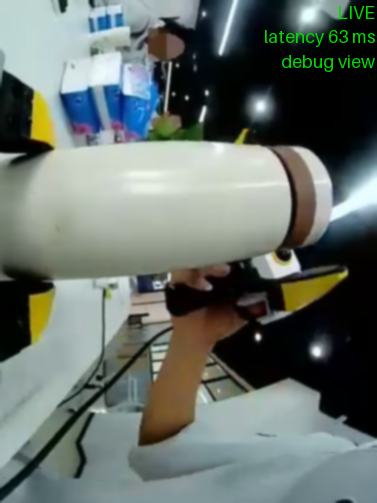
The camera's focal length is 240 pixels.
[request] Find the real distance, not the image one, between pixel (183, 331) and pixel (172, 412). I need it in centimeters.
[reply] ~13.6 centimetres
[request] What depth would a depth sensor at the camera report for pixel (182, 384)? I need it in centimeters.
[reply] Roughly 28.4 centimetres from the viewpoint.
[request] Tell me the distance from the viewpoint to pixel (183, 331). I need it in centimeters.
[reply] Looks like 27.4 centimetres.
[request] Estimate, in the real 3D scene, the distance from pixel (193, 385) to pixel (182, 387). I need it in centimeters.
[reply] Around 1.4 centimetres, point to point.
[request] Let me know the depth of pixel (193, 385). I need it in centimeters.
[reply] It's 28.8 centimetres away.
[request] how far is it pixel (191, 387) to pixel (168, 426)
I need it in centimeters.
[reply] They're about 8.5 centimetres apart.
